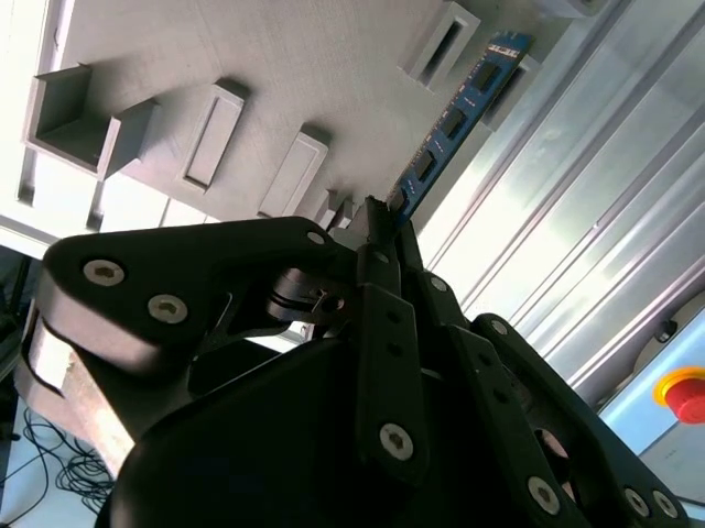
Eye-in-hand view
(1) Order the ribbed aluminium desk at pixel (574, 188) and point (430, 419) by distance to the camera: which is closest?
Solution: Point (430, 419)
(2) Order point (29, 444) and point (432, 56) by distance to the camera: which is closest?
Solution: Point (432, 56)
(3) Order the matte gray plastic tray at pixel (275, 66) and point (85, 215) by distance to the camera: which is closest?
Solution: The matte gray plastic tray at pixel (275, 66)
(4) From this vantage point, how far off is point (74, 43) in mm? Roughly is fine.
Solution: About 210 mm
